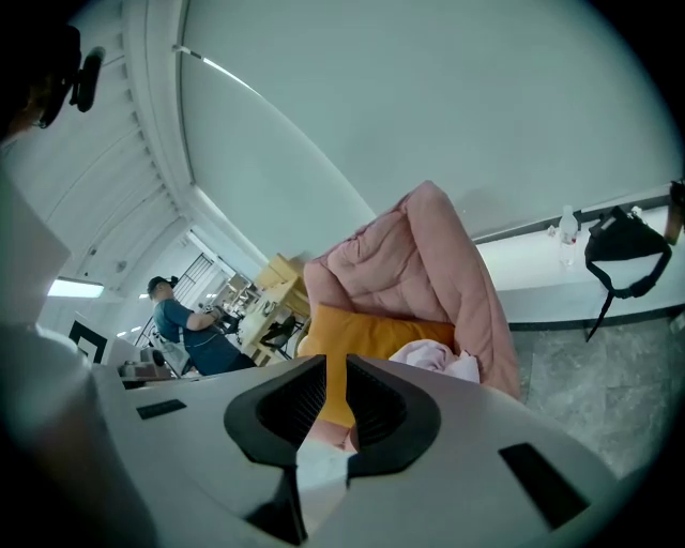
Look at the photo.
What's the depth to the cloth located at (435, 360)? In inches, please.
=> 12.7 inches.
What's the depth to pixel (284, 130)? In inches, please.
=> 24.3 inches.
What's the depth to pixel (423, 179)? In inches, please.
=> 20.9 inches.
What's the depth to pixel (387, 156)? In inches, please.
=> 20.9 inches.
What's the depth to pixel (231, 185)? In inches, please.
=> 48.6 inches.
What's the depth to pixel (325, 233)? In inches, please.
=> 44.3 inches.
